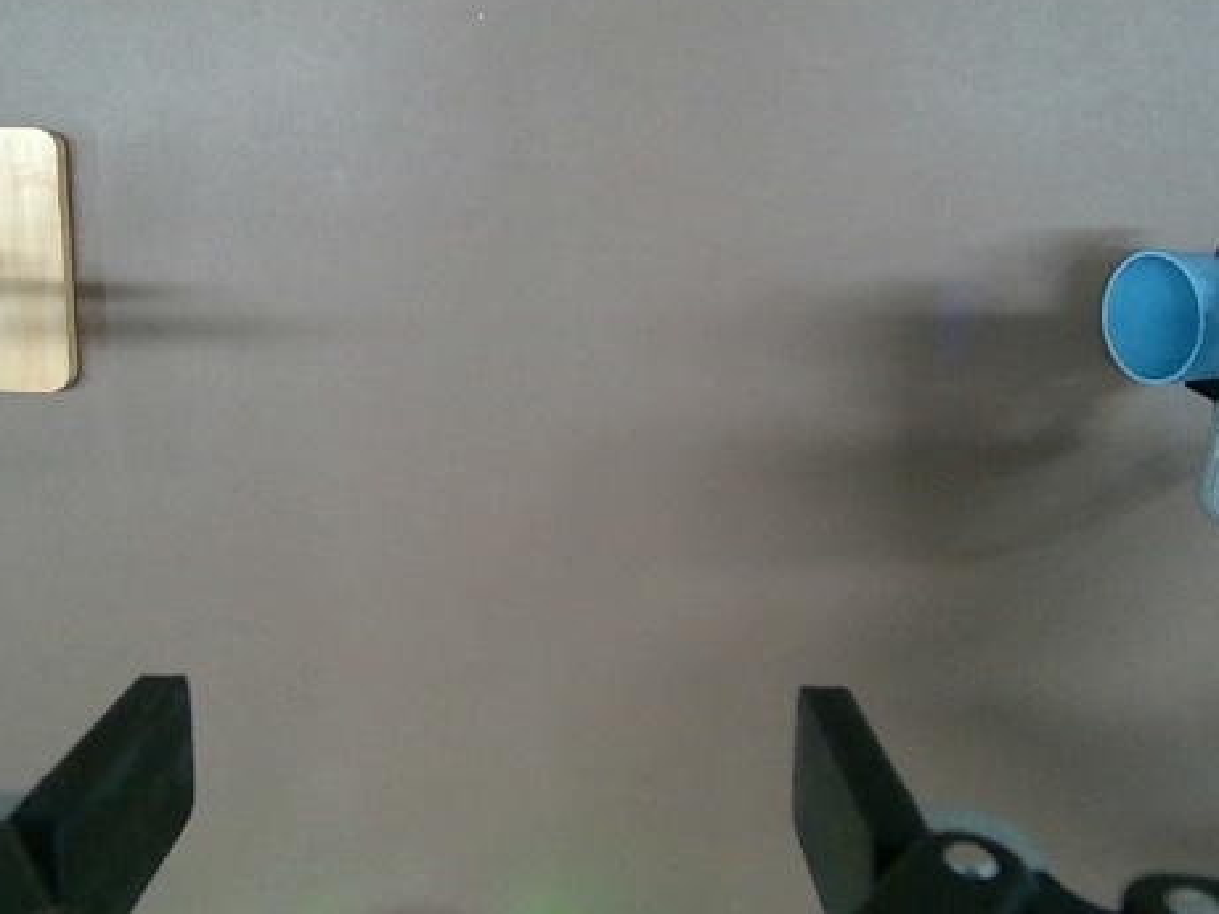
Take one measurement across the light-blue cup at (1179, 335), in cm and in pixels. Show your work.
Actual size ~ 6.5 cm
Opposite edges: (1179, 253), (1179, 380)
Apparent size = 380 - 253 = 127 px
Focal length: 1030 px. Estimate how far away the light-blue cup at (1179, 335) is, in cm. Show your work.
Depth = focal length * actual size / apparent size = 1030 * 6.5 / 127 = 52.7 cm
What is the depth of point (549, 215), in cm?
62.6
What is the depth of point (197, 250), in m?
0.626
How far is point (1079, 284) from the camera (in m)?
0.637
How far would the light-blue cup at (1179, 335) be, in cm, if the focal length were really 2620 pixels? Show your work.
Depth = focal length * actual size / apparent size = 2620 * 6.5 / 127 = 134.1 cm
